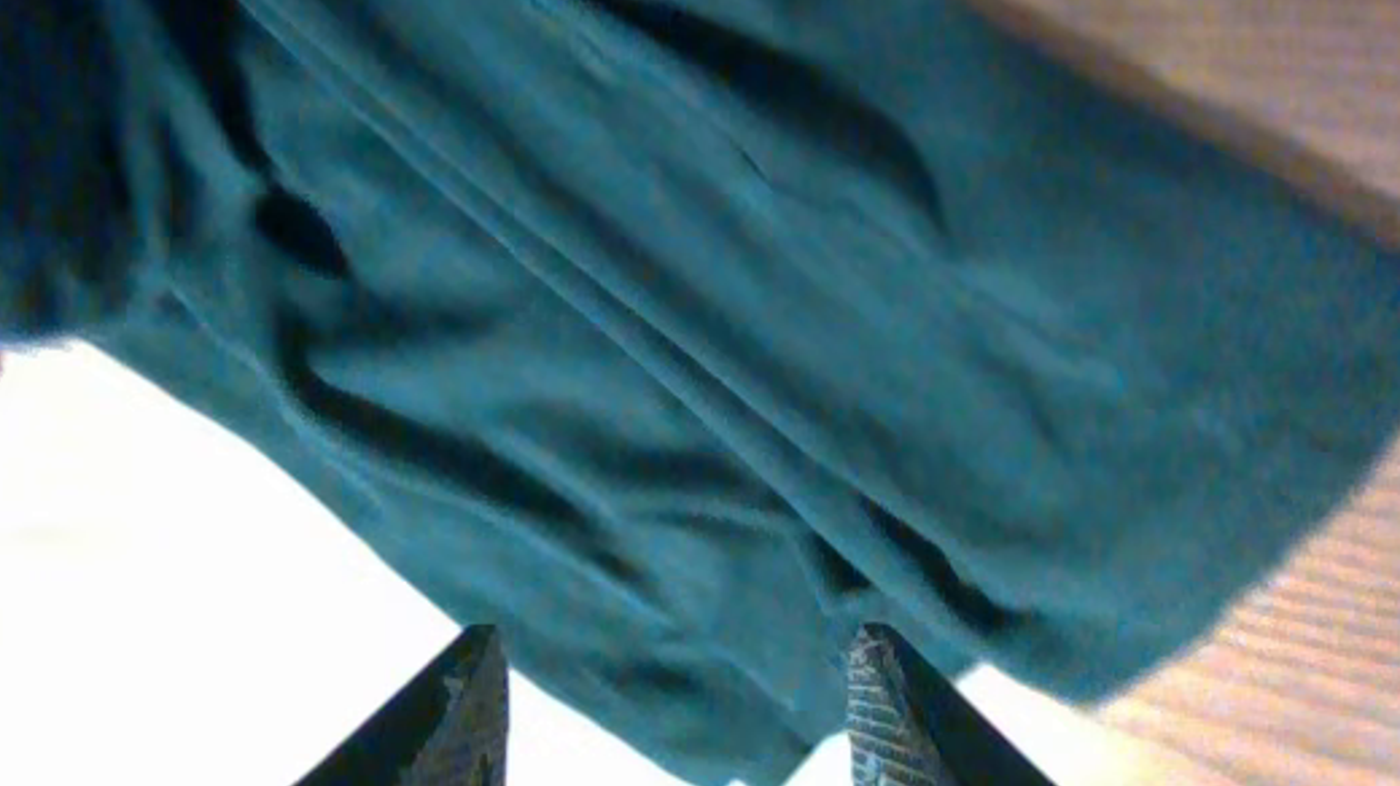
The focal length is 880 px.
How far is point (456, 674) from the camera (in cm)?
8.1
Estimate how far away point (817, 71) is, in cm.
13.9
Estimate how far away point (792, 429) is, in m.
0.161
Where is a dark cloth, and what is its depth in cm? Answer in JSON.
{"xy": [760, 332], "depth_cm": 15.7}
